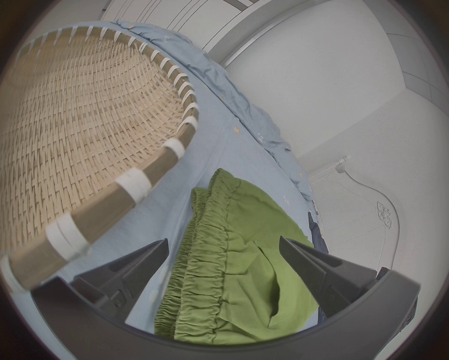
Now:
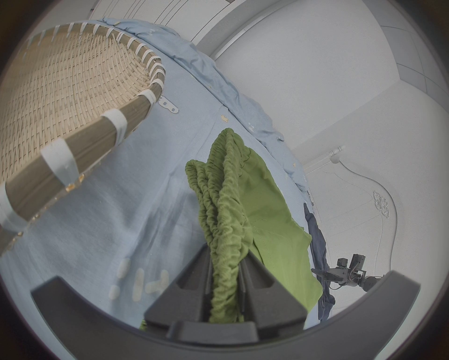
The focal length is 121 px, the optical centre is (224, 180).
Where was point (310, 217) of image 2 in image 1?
[314, 226]
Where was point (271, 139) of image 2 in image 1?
[279, 149]
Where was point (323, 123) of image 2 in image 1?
[329, 132]
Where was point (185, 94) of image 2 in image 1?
[201, 105]
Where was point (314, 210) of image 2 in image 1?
[318, 219]
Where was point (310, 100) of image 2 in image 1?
[317, 110]
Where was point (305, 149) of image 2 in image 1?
[311, 158]
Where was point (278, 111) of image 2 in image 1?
[285, 120]
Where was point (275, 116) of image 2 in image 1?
[282, 124]
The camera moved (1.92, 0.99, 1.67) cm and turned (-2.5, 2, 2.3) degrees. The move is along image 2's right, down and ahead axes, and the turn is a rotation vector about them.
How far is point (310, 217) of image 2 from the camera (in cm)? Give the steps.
In image 1: (314, 226)
Lens distortion: too large to triangulate
Estimated depth ≈ 55.4 cm
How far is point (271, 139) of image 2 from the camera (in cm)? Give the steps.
In image 1: (279, 149)
Lens distortion: small
Without the rotation = (279, 149) rotated by (2.5, -2, -2.3) degrees = (273, 142)
Shift in y = 142 − 139 = 3 px, too small to triangulate
Estimated depth ≈ 53.6 cm
